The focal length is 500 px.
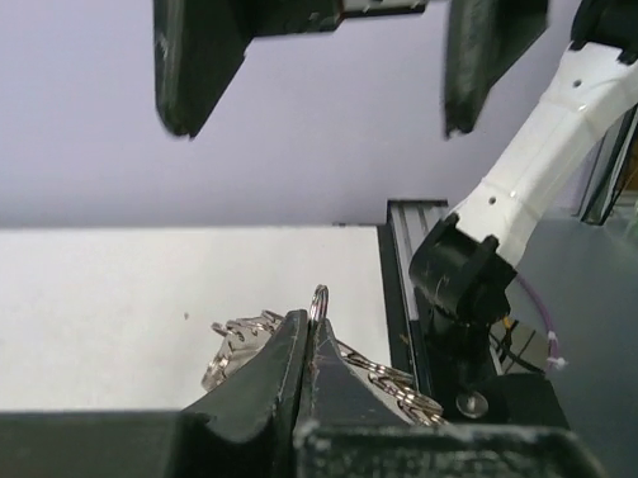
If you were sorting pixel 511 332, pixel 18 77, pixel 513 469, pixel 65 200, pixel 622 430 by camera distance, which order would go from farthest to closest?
pixel 65 200
pixel 18 77
pixel 511 332
pixel 622 430
pixel 513 469

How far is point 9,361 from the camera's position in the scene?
54.3cm

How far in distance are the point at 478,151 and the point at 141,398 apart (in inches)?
21.93

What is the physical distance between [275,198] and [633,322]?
1.675 ft

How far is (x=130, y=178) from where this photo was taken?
770mm

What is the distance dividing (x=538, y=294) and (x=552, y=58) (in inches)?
12.24

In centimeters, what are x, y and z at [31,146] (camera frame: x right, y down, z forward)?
(-42.6, -13.7, 74.6)

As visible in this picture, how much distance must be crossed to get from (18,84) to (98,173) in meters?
0.15

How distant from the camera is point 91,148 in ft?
2.44

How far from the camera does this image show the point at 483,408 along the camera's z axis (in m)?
0.47

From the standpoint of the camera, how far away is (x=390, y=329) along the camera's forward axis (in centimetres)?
57.5

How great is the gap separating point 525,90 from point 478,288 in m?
0.38

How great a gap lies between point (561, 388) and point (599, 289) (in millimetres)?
184

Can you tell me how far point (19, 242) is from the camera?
736 mm

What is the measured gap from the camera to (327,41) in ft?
2.14

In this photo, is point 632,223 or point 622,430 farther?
point 632,223

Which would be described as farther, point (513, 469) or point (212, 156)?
point (212, 156)

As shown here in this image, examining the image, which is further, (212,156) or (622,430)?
(212,156)

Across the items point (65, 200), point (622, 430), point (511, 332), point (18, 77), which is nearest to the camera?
point (622, 430)

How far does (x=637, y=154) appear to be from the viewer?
2.608 ft

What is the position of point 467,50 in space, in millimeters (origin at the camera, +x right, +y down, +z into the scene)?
(37, -47, 126)

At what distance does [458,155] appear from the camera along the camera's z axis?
2.419 ft

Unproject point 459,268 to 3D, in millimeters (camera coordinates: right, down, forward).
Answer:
(124, 26, 438)
